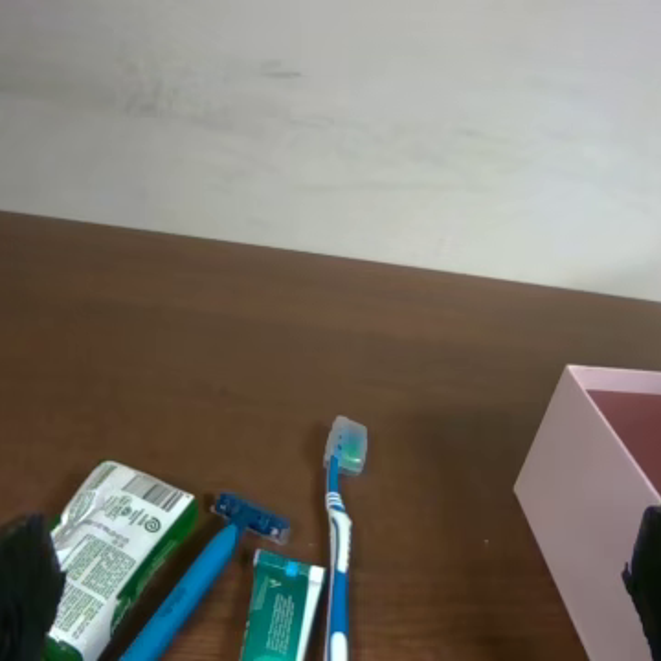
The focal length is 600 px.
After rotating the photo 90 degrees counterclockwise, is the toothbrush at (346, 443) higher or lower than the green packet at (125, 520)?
higher

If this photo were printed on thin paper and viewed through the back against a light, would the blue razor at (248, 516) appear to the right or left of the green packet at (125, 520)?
left

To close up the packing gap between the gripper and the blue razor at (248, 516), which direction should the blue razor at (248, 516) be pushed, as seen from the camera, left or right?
right

